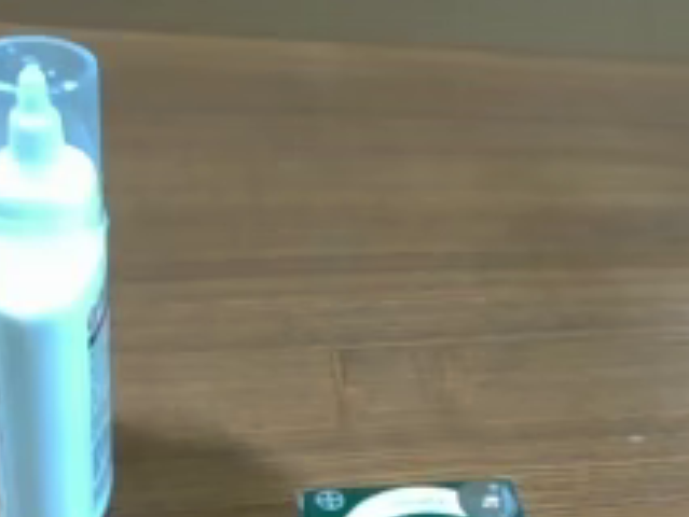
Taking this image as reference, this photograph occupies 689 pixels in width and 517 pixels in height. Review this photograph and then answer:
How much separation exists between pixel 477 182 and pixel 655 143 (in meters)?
0.12

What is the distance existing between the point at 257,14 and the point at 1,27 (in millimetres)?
136

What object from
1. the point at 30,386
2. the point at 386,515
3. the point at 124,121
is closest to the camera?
the point at 30,386

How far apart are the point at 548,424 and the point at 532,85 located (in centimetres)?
28.4

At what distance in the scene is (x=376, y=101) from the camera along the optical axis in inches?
22.20

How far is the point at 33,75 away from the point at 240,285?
0.18 metres

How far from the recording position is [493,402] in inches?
14.96

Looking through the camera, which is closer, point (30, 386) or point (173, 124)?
point (30, 386)

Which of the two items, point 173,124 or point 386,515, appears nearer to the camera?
point 386,515

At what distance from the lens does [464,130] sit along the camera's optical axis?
54.7 cm

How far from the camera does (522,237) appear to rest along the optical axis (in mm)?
468

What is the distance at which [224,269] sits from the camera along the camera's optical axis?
42.9 centimetres

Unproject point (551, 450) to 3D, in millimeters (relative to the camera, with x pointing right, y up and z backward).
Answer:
(72, -66, -362)

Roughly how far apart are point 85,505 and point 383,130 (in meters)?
0.28

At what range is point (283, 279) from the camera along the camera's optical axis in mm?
426

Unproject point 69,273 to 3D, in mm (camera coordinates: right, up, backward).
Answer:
(-62, -3, -256)

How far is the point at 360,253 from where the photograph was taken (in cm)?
44.6

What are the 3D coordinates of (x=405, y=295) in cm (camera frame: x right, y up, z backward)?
(2.6, -1.4, -42.6)

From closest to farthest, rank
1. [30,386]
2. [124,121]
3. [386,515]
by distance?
1. [30,386]
2. [386,515]
3. [124,121]

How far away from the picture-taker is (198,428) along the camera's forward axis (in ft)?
1.17

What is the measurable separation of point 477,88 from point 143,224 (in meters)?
0.23

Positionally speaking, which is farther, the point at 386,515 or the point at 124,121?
the point at 124,121

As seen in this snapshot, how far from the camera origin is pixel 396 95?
571 millimetres
